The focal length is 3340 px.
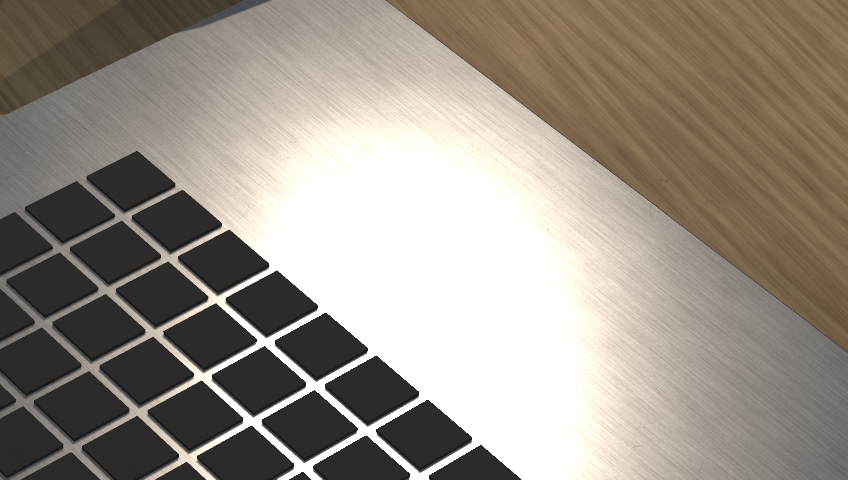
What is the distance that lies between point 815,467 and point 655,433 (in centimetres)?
3.8

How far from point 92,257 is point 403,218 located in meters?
0.079

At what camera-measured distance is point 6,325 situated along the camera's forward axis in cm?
80.3

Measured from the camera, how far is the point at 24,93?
2.911 feet

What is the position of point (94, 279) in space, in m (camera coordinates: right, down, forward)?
(-0.081, 0.010, 0.817)

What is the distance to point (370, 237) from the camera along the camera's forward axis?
2.731 ft

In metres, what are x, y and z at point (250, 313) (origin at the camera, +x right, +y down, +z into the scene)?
(-0.042, 0.018, 0.809)

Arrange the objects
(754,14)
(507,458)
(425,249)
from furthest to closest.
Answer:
(754,14)
(425,249)
(507,458)

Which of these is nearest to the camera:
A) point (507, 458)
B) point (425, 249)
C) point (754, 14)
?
point (507, 458)

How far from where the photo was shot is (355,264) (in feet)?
2.707

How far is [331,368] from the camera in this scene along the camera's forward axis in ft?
2.612

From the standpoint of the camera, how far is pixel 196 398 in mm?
787

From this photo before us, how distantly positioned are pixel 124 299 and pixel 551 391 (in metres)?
0.107

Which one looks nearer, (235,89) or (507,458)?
(507,458)

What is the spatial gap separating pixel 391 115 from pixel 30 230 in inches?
4.01

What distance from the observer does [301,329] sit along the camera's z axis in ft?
2.643

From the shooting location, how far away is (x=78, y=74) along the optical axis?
894mm

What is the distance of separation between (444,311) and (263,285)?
45 millimetres

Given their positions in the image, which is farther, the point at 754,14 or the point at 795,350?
the point at 754,14

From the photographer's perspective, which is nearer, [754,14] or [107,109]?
[107,109]

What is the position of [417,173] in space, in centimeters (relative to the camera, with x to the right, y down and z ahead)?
(-0.2, -1.7, 85.1)

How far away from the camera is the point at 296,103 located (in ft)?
2.854

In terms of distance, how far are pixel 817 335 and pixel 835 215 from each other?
60mm
